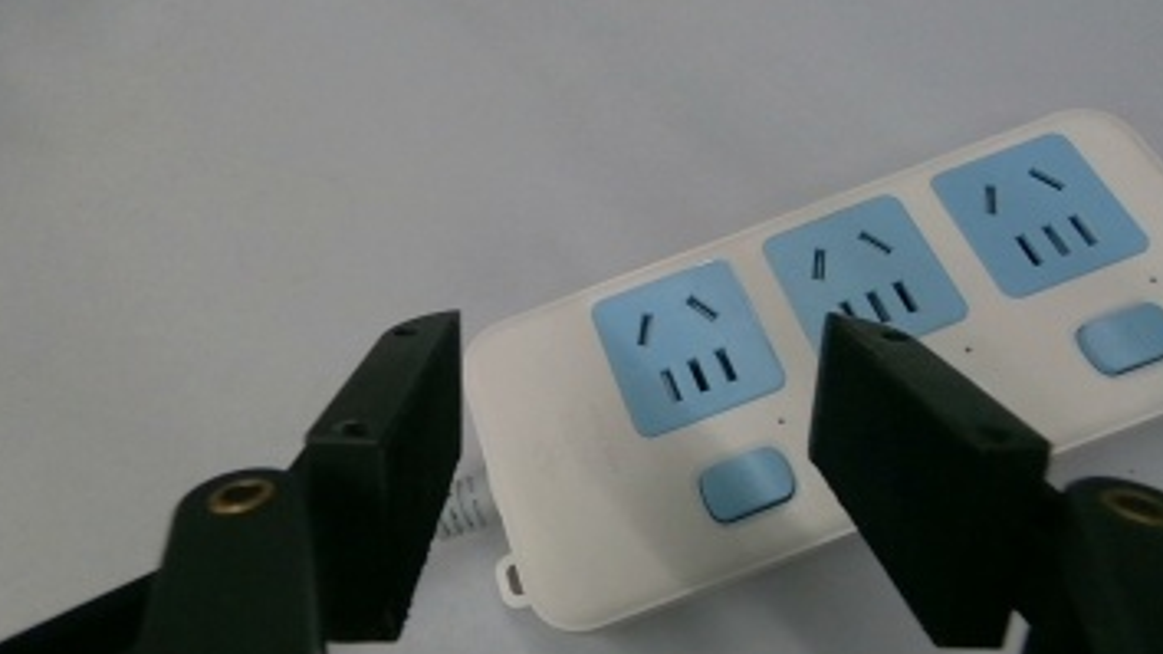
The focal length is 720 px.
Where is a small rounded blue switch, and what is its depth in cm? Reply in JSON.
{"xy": [750, 491], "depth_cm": 14.4}
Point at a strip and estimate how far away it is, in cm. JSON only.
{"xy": [563, 445], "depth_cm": 15.4}
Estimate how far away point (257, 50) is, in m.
0.257
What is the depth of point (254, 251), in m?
0.222
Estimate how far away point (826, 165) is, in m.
0.203
